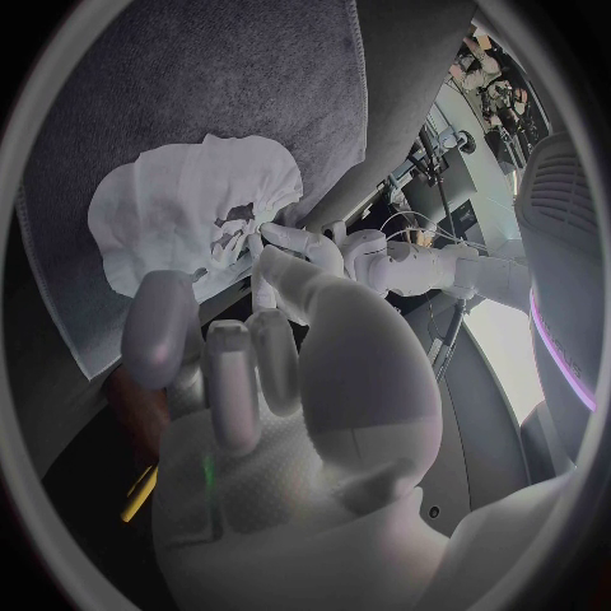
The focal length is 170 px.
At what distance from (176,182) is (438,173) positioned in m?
0.876

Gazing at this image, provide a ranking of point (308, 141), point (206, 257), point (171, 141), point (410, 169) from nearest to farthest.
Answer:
point (171, 141)
point (308, 141)
point (206, 257)
point (410, 169)

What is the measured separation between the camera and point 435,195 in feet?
2.812

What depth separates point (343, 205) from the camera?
0.450 meters

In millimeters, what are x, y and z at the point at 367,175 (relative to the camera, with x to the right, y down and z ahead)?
(155, -242, 338)

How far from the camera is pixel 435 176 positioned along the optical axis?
512 millimetres

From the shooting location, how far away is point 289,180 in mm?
158

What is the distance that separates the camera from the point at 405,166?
90.5cm

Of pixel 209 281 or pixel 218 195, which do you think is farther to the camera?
pixel 209 281

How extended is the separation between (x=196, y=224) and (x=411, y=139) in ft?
1.544

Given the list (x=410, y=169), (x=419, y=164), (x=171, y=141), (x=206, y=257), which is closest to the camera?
(x=171, y=141)

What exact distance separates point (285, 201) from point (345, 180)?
0.169 metres

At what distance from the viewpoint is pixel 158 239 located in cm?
8.9

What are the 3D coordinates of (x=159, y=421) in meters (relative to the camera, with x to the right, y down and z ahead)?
(-0.194, 0.129, 0.166)

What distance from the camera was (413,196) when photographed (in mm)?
980

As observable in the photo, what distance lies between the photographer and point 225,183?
10.2 centimetres

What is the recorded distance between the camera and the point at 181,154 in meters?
0.060

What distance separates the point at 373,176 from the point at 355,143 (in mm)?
270

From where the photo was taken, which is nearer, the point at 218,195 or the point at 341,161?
the point at 218,195

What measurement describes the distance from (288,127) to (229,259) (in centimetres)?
15.0

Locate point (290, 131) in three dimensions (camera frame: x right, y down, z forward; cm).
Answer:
(-0.7, -10.3, 10.2)

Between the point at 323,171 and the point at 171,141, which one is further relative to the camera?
the point at 323,171

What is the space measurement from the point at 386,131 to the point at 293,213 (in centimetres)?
18.5
